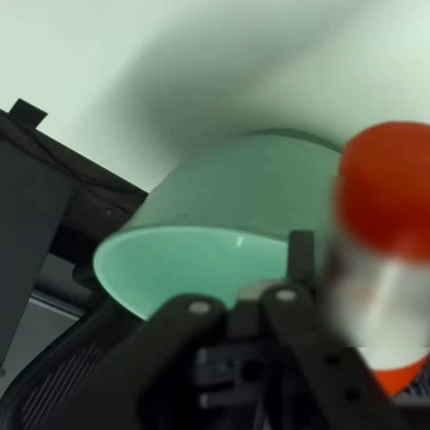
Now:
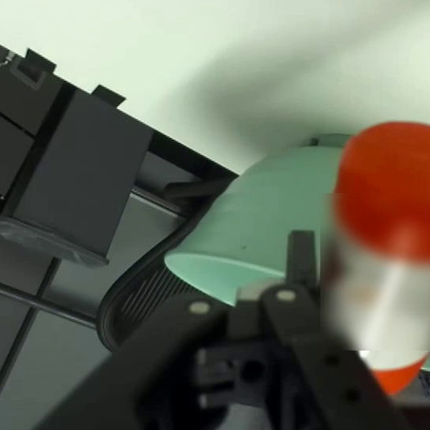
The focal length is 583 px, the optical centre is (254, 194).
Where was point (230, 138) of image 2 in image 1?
[151, 147]
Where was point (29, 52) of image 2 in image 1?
out of view
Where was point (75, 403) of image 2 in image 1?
on the gripper
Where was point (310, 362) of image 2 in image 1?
on the gripper
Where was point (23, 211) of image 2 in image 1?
out of view
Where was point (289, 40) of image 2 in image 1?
[222, 15]
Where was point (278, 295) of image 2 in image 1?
on the gripper
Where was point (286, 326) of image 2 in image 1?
on the gripper
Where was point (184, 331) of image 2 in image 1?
on the gripper
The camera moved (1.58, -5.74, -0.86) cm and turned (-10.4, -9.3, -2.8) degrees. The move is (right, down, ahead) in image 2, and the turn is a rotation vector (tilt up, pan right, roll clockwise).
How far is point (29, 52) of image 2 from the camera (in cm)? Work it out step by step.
Same point in image 1: out of view, so can't triangulate
Depth by eye ~ 34.1 cm
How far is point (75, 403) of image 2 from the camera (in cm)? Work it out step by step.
Same point in image 1: it moves with the camera, so can't triangulate
Depth by eye ~ 9.3 cm
